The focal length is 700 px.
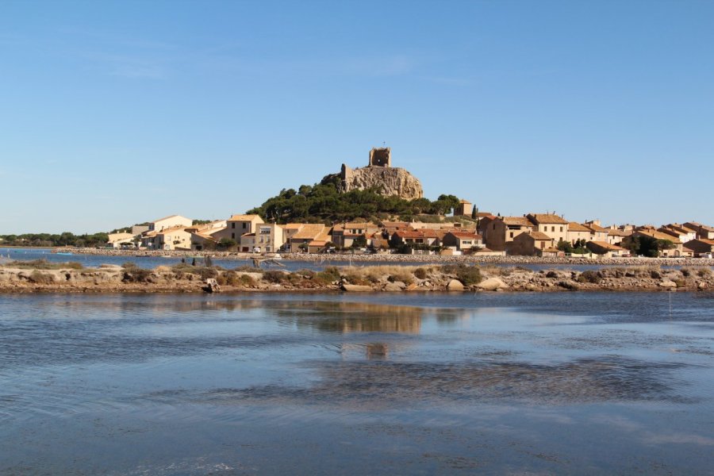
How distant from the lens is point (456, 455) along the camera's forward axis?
28.9 ft

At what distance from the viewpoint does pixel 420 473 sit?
814 cm

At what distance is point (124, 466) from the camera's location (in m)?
8.20

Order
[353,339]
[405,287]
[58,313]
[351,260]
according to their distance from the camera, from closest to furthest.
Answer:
[353,339] < [58,313] < [405,287] < [351,260]

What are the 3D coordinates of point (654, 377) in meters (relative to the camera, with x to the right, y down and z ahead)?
(5.92, 2.78, 14.00)

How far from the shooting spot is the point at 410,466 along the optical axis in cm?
834

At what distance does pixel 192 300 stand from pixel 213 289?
363 cm

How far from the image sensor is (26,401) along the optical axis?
35.9ft

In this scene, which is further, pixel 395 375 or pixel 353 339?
pixel 353 339

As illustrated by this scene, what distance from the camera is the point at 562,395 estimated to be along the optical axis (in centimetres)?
1221

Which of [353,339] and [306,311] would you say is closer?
[353,339]

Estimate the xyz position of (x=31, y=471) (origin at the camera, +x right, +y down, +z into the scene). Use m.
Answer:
(-3.70, 2.66, 7.99)

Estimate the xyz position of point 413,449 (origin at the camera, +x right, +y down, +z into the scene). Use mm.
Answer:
(728, 2714, 9016)

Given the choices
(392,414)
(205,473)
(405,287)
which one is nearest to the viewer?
(205,473)

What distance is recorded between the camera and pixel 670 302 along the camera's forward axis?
107 feet

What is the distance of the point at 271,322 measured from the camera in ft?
70.7

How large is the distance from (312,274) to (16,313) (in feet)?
56.0

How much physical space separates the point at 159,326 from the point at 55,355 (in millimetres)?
5194

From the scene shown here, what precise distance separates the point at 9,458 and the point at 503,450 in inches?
240

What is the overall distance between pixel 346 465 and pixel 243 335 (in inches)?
414

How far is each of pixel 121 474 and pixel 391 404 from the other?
459 cm

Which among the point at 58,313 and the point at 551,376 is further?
the point at 58,313

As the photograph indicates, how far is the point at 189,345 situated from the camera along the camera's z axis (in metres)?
16.7
